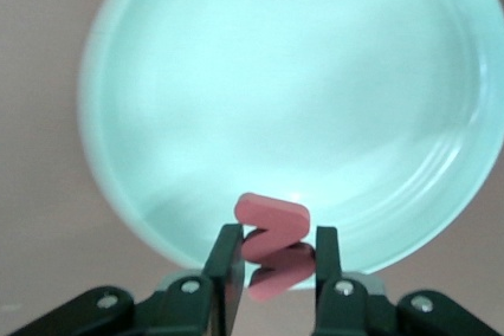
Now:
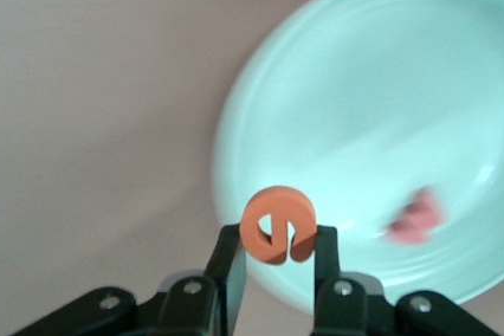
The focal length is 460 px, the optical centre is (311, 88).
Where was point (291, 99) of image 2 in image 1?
[175, 34]
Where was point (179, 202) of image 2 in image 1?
[50, 137]
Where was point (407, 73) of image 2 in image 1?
[311, 21]
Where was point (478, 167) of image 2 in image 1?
[388, 135]
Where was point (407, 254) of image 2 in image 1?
hidden
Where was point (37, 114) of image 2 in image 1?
out of view
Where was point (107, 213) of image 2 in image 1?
out of view
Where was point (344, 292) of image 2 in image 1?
on the gripper
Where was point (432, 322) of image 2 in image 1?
on the gripper
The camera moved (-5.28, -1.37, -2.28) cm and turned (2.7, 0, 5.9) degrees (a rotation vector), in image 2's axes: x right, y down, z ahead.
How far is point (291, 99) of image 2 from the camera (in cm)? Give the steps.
In image 1: (175, 34)
Lens distortion: small
Without the rotation = (175, 34) rotated by (-2.7, 0, -5.9) degrees = (172, 70)
Parallax in x = 172 - 291 = -119 px
Pixels from centre = 172 - 311 = -139 px
Depth = (focal length * move right - pixels from centre * move ahead) / parallax = (460 * (-5.28) - (-139) * (-2.28)) / (-119) = (-2428.8 - 316.92) / (-119) = -2745.72 / (-119) = 23.1 cm
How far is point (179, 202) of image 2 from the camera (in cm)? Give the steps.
In image 1: (50, 137)
Lens distortion: small
Without the rotation = (50, 137) rotated by (-2.7, 0, -5.9) degrees = (56, 186)
Parallax in x = 56 - 179 = -123 px
Pixels from centre = 56 - 311 = -255 px
Depth = (focal length * move right - pixels from centre * move ahead) / parallax = (460 * (-5.28) - (-255) * (-2.28)) / (-123) = (-2428.8 - 581.4) / (-123) = -3010.2 / (-123) = 24.5 cm
